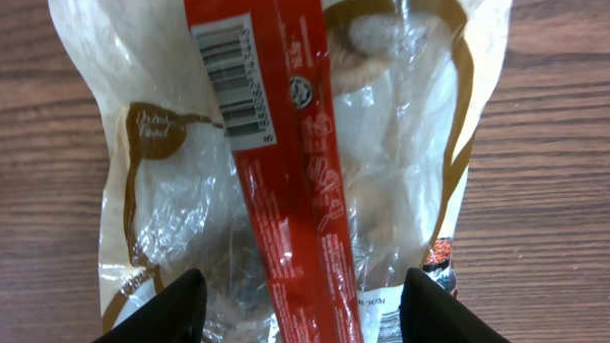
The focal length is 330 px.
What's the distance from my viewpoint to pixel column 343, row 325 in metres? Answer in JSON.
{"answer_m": 0.103}
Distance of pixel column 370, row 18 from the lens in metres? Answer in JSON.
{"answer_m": 0.092}
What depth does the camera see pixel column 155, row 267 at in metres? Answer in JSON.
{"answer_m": 0.121}
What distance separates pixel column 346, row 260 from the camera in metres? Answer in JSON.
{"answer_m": 0.099}
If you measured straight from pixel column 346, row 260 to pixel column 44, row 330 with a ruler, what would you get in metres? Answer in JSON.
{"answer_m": 0.171}
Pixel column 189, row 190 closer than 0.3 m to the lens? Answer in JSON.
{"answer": true}
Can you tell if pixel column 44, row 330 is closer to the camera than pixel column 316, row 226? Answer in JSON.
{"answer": false}
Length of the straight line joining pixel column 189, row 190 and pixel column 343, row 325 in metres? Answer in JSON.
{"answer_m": 0.069}
